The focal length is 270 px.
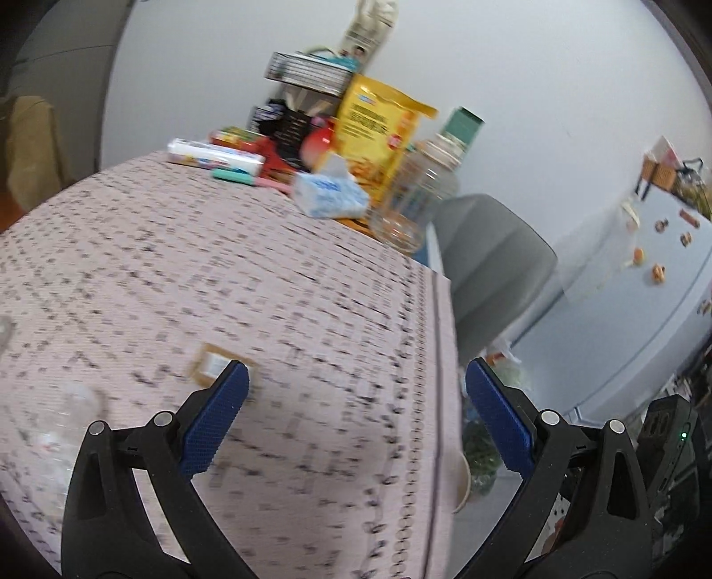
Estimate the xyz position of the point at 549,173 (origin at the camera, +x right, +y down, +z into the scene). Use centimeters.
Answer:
(69.5, -40.2, 73.8)

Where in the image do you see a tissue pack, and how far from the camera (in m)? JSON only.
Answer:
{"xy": [332, 194], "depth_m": 0.462}

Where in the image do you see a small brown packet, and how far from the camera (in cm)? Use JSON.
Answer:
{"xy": [212, 366], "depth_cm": 18.2}

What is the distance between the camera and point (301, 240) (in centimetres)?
40.9

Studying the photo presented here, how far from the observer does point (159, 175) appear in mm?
375

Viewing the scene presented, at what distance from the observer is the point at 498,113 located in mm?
683

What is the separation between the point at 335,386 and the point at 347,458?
73mm

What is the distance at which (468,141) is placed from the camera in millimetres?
707

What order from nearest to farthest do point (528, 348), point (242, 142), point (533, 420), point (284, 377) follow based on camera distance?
point (533, 420) < point (284, 377) < point (242, 142) < point (528, 348)

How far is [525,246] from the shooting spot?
66.6 centimetres

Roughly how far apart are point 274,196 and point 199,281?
260mm

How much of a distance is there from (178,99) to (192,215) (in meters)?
1.01

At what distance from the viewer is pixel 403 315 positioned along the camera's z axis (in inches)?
14.97

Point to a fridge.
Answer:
(632, 303)

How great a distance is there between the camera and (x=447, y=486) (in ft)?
0.68

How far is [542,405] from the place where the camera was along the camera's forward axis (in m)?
0.82

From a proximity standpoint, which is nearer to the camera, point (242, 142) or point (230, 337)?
point (230, 337)

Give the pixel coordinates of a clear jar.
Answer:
(414, 201)

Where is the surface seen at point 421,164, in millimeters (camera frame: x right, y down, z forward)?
(115, -212, 437)

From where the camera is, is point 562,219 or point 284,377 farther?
point 562,219

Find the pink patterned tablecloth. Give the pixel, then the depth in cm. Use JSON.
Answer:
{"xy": [223, 276], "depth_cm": 28.9}

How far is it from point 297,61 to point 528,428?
0.91 meters
